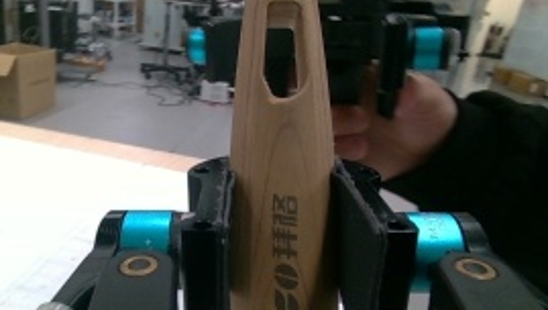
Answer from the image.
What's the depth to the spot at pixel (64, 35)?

347.4 cm

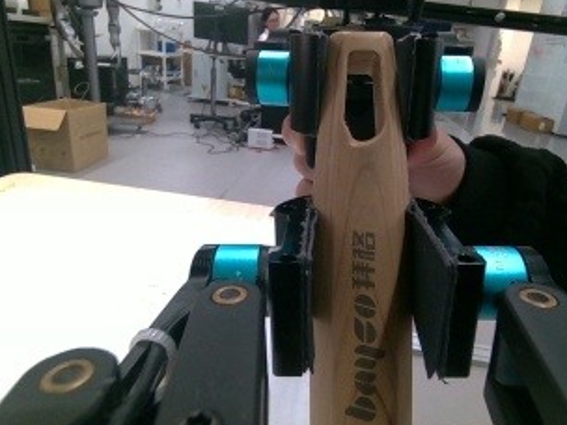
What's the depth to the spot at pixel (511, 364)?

6.7 cm

